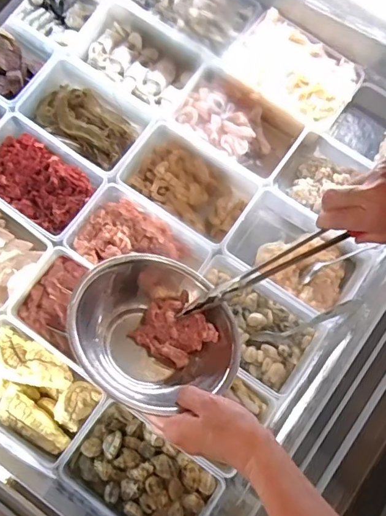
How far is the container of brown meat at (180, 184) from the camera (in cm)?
70.6
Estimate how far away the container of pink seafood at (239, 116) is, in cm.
74.6
